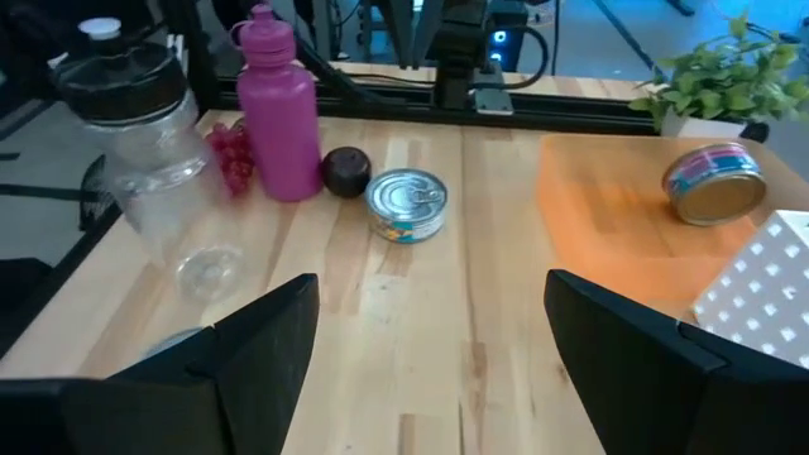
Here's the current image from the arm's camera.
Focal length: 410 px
<question>Please determine the vector pointing from the gripper's fingertips to the black lid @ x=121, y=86, with components in centimetres along the camera axes (x forward, y right, z down).</question>
<answer>(11.8, -16.7, -9.5)</answer>
<question>The pink bottle's position minus the fingertip position, in camera axes x forward, y right, z down, units of centimetres: what is it?</question>
<answer>(26.8, -12.6, -14.4)</answer>
